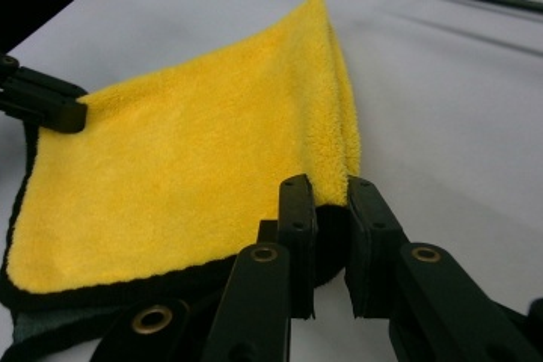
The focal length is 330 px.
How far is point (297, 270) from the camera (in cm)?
7.7
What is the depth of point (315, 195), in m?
0.104
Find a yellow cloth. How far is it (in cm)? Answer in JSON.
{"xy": [153, 192], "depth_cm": 17.3}
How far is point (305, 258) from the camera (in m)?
0.076
